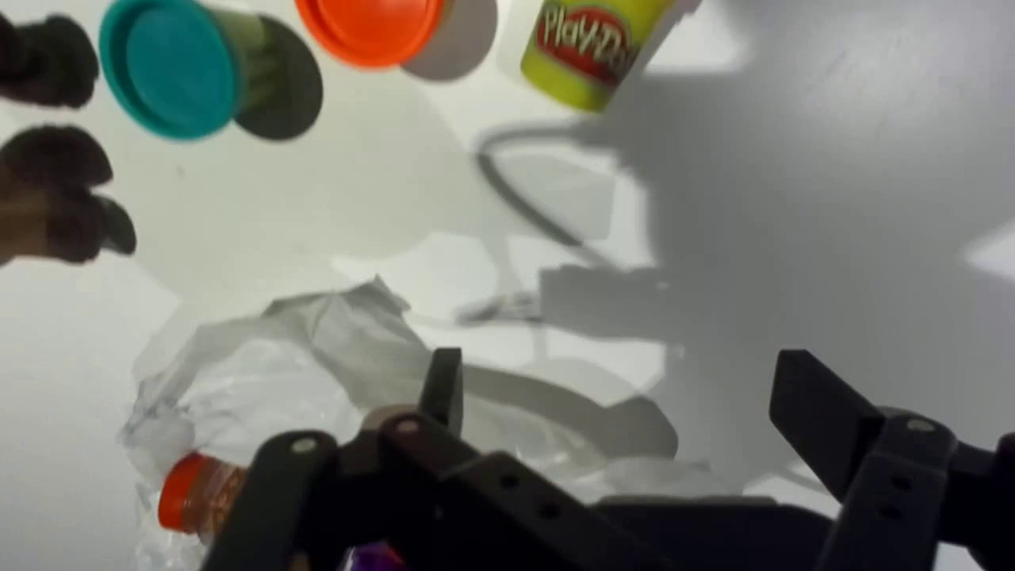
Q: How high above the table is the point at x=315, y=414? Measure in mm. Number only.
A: 33
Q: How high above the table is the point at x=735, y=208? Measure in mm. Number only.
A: 0
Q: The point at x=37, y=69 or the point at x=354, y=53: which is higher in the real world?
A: point at x=354, y=53
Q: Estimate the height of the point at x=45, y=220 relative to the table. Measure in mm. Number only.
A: 32
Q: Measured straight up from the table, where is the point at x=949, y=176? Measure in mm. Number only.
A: 0
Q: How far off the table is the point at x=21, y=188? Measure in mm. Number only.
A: 29
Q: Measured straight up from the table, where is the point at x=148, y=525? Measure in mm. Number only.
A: 36
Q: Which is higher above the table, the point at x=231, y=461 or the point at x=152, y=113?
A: point at x=152, y=113
